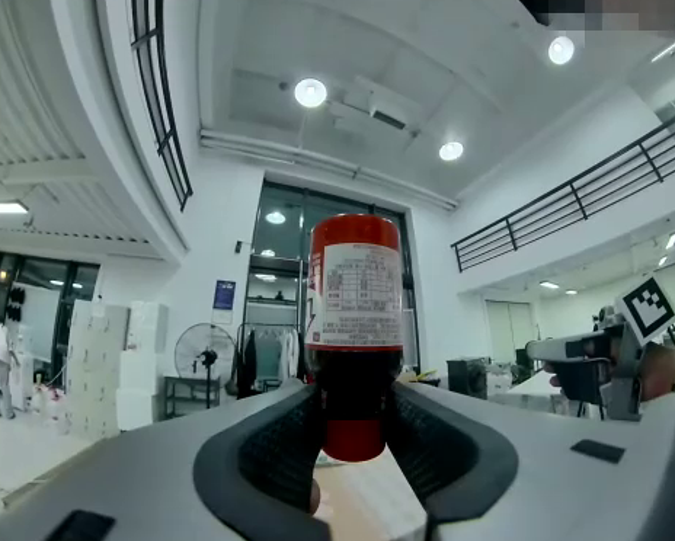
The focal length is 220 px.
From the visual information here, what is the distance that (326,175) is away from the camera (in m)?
4.76

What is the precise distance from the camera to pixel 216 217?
360.8cm

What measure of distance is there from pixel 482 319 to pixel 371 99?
19.386 feet

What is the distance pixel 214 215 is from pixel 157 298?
1674 millimetres

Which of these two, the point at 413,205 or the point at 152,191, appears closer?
the point at 152,191

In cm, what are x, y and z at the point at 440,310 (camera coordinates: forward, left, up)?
(479.1, -239.9, -93.5)

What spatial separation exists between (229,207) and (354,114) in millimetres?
2936

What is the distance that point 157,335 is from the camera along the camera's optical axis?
2505 mm

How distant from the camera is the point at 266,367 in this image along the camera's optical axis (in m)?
3.41

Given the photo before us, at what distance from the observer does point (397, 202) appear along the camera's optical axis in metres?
5.34

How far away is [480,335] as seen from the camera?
508.9 cm

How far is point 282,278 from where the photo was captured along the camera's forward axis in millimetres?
4093

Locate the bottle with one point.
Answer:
(355, 332)

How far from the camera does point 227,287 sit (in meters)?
3.35

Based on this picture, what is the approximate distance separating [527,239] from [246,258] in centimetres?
552.4

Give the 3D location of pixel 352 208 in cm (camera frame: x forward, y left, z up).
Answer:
(526.9, -36.5, 151.6)

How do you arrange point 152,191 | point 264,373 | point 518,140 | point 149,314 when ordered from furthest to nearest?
point 518,140, point 264,373, point 149,314, point 152,191

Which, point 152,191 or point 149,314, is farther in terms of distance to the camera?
point 149,314
